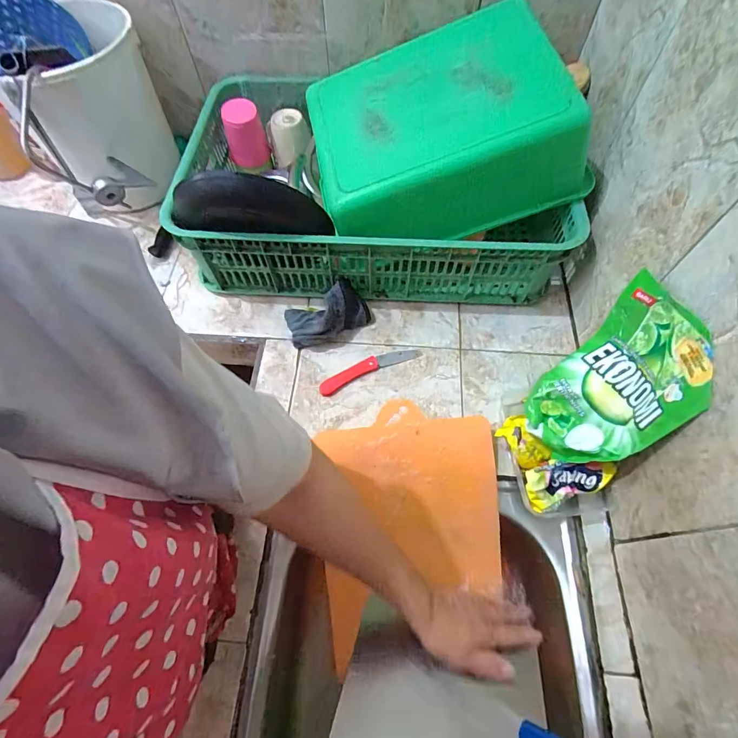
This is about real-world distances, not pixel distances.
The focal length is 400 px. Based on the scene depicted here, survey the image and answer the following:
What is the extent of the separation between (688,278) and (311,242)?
429mm

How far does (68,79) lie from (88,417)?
0.683 meters

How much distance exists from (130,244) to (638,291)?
1.526 feet

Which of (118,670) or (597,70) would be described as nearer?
(118,670)

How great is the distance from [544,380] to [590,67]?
493 millimetres

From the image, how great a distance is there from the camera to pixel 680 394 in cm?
37.7

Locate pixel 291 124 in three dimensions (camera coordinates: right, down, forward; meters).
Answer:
(-0.140, -0.443, 0.719)

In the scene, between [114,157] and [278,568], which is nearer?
[278,568]

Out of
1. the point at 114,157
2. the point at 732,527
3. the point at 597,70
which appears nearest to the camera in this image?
the point at 732,527

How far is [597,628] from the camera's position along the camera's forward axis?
0.458 meters

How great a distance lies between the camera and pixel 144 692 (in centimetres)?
22.2

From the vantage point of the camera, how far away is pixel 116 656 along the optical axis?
19.1cm

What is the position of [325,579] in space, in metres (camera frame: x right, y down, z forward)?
(-0.056, 0.271, 0.509)

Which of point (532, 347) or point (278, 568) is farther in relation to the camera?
point (532, 347)

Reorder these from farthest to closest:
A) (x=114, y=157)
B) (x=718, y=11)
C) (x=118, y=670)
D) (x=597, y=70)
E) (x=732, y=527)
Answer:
(x=114, y=157) → (x=597, y=70) → (x=718, y=11) → (x=732, y=527) → (x=118, y=670)

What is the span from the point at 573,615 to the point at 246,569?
15.68 inches

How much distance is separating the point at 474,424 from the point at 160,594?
40.7 centimetres

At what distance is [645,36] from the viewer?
0.485 m

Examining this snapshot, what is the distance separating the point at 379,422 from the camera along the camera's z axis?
20.71 inches

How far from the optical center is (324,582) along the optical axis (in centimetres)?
50.9

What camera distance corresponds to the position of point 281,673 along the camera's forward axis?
0.474 m

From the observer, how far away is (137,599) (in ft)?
0.606

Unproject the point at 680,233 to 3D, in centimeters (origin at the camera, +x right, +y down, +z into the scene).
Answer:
(32.1, -14.0, 40.8)
